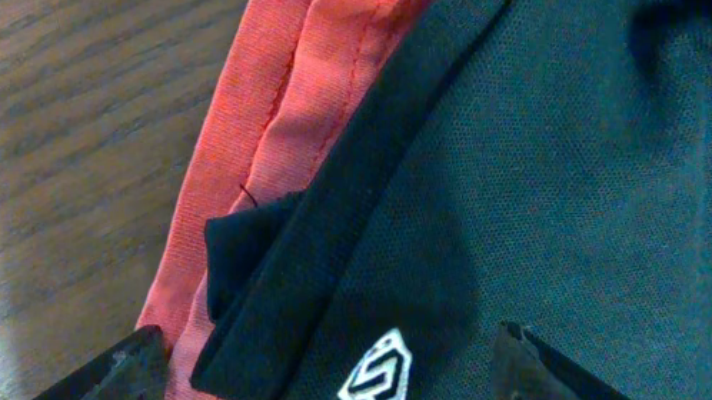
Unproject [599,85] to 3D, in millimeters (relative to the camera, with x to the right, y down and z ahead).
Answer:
(58, -28, 114)

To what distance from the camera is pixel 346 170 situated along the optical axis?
9.4 centimetres

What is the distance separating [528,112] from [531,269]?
1.46 inches

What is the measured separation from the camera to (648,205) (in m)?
0.121

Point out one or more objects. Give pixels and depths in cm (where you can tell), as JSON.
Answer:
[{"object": "white logo", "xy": [381, 376], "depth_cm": 10.1}, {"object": "coral-red hem", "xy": [289, 125], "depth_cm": 9.6}, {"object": "black mesh garment", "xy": [545, 180]}]

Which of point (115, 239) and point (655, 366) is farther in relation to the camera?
point (655, 366)

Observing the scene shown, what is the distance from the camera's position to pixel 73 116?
0.282 ft

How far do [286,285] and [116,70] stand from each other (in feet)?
0.177

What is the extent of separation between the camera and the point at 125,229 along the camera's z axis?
0.091m

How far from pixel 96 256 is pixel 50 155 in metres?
0.022

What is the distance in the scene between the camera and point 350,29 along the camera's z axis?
0.097 metres

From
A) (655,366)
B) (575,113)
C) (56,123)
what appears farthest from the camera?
(655,366)

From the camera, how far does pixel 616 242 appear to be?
0.121 metres

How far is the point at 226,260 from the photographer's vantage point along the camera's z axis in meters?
0.092

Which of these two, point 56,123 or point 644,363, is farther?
point 644,363

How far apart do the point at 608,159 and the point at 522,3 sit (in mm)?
43

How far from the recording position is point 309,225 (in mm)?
92

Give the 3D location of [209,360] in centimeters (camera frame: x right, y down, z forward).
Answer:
(-2.8, 3.0, 8.7)
